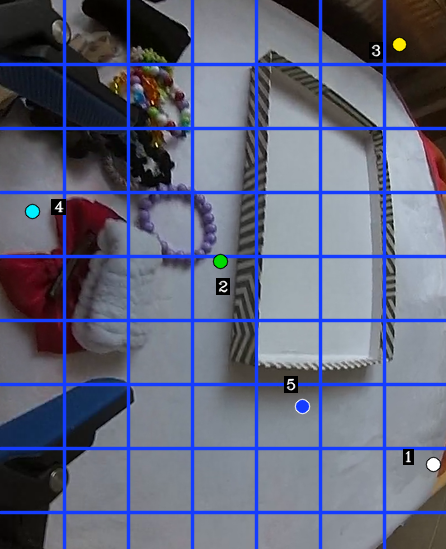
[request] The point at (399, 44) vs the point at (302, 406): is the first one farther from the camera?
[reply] yes
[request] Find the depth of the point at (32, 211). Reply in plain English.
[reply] Depth: 8.4 inches.
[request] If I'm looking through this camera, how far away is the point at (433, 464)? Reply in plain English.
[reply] Around 16.5 inches.
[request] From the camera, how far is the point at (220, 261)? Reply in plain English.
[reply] The camera is 11.7 inches from the point at (220, 261).
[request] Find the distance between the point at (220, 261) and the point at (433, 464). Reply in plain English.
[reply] About 19.3 inches, straight-line.
